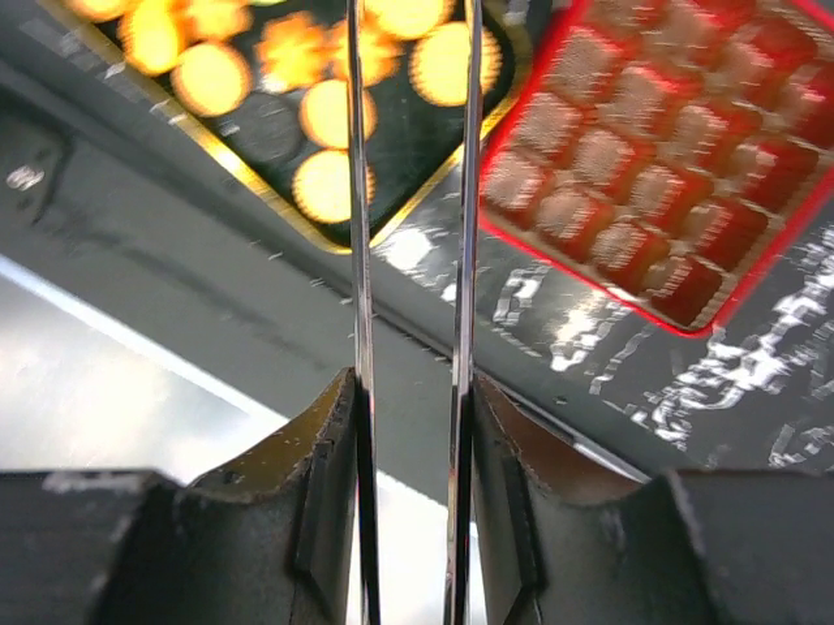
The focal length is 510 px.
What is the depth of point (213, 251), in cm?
37.5
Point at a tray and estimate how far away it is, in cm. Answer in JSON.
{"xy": [415, 149], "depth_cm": 34.4}
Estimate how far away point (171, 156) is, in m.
0.360
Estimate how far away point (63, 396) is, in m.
0.420
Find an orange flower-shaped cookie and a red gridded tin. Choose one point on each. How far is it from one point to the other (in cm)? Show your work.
Orange flower-shaped cookie: pixel (291, 51), depth: about 31.5 cm
Red gridded tin: pixel (658, 159), depth: about 34.3 cm
Gap across the image: about 24.8 cm
Depth gap = 34.3 - 31.5 = 2.8 cm
Distance = sqrt(gap across the image^2 + depth gap^2) = sqrt(24.8^2 + 2.8^2) = 25.0 cm
